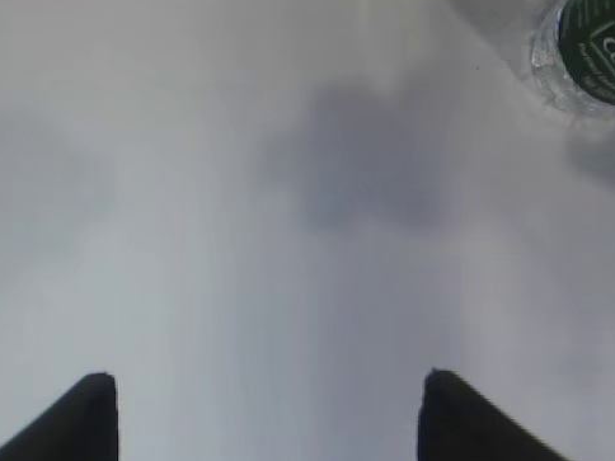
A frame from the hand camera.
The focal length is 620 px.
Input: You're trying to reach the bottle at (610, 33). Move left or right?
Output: right
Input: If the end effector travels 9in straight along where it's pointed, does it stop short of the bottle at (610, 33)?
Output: no
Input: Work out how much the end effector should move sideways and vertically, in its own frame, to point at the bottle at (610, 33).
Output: right 5.2in, up 2.5in
